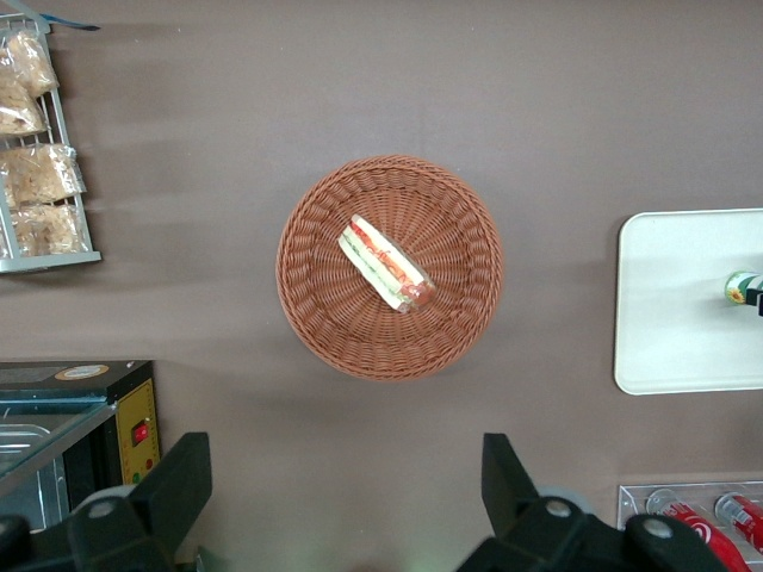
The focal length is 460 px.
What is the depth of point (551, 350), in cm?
64.6
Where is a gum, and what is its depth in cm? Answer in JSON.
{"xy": [742, 286], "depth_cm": 60.2}
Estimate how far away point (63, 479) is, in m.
0.506
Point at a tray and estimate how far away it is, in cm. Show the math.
Position in the image: (680, 310)
Opposite edges: (688, 211), (688, 392)
Size in the image = 392 - 211 = 181 px
Physical size ≈ 25.6 cm
Distance = focal length * physical size / size in the image = 460 * 25.6 / 181 = 65.1 cm
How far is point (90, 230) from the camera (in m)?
0.600
